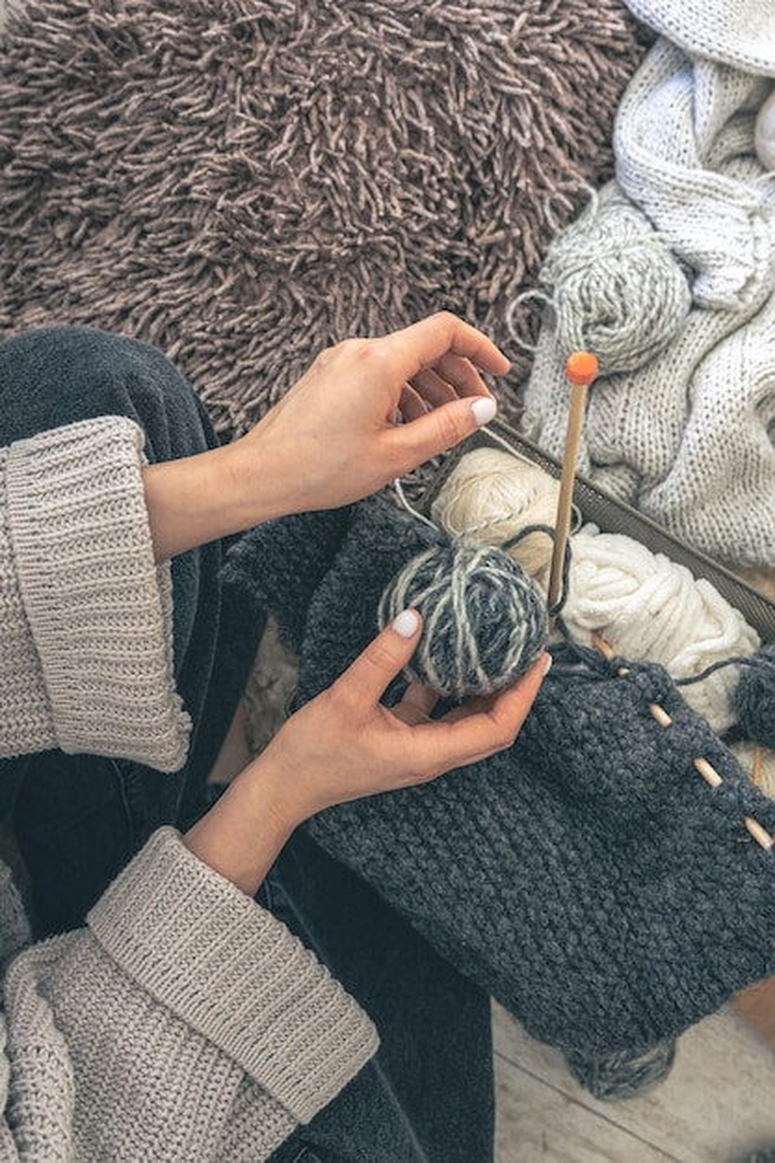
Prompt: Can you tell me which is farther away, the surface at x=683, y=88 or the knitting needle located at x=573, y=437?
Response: the surface at x=683, y=88

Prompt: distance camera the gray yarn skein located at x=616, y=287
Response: 97 cm

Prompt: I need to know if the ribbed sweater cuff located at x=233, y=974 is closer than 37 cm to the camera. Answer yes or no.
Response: no

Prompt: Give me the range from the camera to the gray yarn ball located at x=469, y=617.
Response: 83 cm

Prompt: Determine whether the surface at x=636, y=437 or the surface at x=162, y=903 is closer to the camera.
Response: the surface at x=162, y=903

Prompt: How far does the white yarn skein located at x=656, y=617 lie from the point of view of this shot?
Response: 92 cm

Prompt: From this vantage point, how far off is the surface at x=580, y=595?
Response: 93 cm

